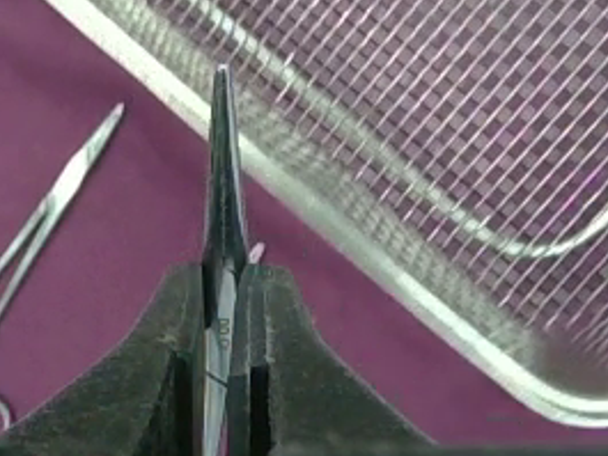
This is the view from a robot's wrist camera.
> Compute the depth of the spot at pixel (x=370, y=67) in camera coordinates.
28.5 cm
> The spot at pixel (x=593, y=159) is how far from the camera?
28.2 cm
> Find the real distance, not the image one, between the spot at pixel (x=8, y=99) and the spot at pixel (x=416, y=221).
14.2 cm
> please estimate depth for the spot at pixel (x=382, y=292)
29.7 cm
